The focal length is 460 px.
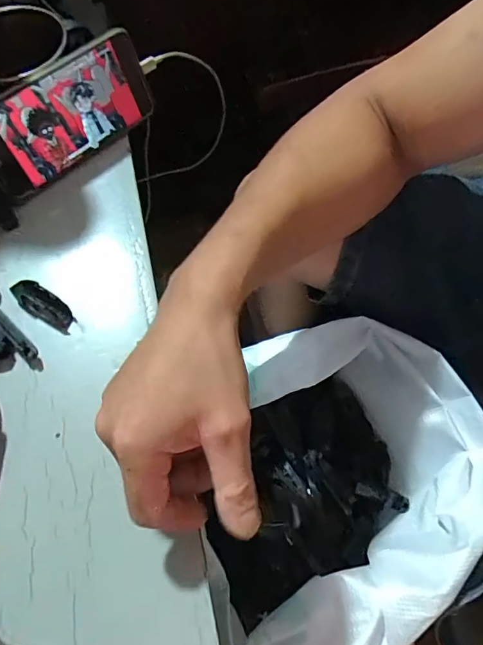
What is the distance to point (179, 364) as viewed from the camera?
24.3 centimetres

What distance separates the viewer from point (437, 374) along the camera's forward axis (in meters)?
0.465

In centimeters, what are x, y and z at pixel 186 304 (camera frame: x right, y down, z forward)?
(-3.1, -1.0, 25.9)

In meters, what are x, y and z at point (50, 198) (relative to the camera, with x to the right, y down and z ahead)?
(-0.166, -0.108, 0.396)

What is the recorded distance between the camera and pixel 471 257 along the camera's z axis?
42.8 centimetres

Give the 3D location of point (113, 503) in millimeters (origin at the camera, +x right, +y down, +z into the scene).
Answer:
(-83, 116, 295)

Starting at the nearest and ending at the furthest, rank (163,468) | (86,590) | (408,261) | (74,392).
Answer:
(163,468) → (86,590) → (74,392) → (408,261)

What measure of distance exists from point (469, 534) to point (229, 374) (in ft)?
0.918

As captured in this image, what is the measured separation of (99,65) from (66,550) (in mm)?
368

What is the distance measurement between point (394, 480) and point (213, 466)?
1.075ft

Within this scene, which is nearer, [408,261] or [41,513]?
[41,513]

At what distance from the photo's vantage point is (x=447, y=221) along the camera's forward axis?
1.375 feet

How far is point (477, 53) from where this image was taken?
29.0 centimetres

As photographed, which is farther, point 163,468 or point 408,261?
point 408,261

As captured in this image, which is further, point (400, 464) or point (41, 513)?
point (400, 464)

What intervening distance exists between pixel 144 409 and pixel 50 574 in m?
0.133

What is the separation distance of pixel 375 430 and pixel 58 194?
1.337 ft

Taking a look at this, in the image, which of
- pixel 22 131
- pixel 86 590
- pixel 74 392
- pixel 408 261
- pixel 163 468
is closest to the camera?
pixel 163 468

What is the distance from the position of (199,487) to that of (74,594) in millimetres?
96

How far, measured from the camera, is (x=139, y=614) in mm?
273

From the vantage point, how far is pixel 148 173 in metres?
0.640

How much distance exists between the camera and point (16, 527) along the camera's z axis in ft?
0.941

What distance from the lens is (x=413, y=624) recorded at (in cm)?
35.1
